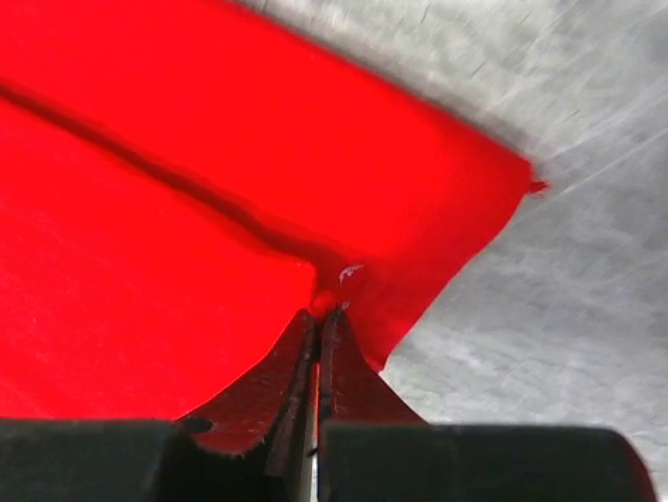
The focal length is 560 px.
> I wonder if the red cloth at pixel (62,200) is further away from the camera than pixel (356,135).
Yes
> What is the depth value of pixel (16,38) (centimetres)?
14.0
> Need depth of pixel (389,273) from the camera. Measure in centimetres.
15.5
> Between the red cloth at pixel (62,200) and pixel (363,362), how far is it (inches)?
4.5
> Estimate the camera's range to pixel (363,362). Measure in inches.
4.1
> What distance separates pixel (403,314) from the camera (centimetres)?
16.5
